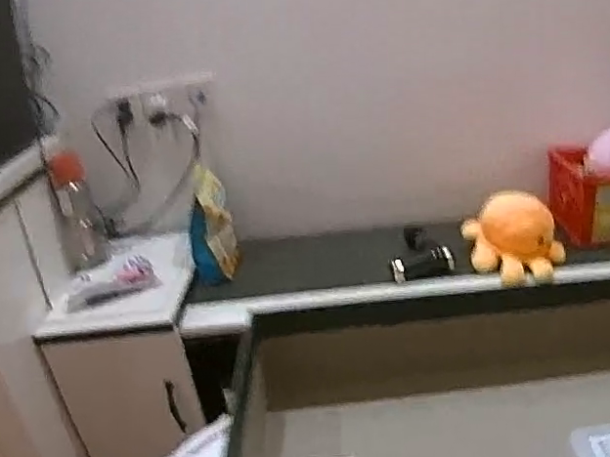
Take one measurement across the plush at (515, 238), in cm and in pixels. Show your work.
Actual size ≈ 16.6 cm
Endpoints: (471, 252), (554, 227)
Apparent size = √((554 − 471)² + (252 − 227)²) = 87 px
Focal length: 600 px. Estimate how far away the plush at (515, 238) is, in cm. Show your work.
Distance from the camera = focal length × actual size ÷ apparent size = 600 × 16.6 ÷ 87 = 114.5 cm
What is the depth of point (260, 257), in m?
1.265
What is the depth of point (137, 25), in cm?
108.5
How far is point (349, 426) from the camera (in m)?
0.334
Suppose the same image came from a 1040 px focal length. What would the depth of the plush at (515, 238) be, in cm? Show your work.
Distance from the camera = focal length × actual size ÷ apparent size = 1040 × 16.6 ÷ 87 = 198.4 cm
